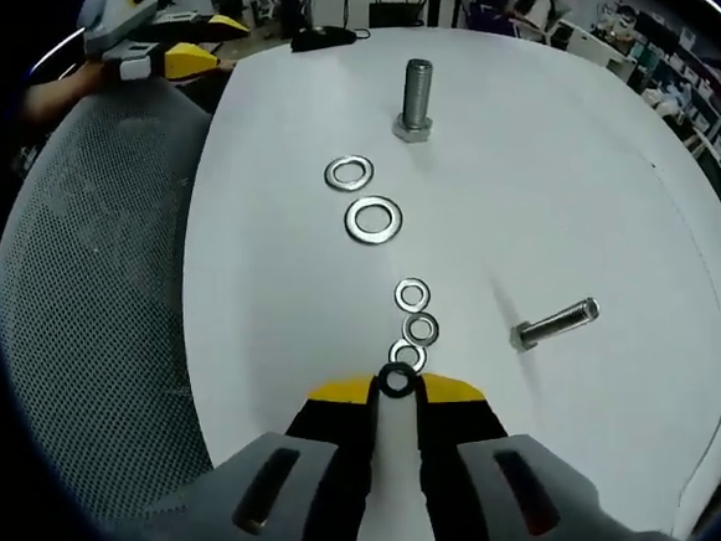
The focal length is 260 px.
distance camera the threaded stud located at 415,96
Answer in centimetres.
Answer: 15.7
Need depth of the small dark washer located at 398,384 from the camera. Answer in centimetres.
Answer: 12.1
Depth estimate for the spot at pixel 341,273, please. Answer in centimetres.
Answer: 15.0
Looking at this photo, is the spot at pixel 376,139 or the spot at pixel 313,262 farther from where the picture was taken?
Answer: spot at pixel 376,139
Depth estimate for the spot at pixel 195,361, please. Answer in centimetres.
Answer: 13.6
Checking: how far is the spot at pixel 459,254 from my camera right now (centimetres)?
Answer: 14.7
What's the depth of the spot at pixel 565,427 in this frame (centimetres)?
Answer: 9.6
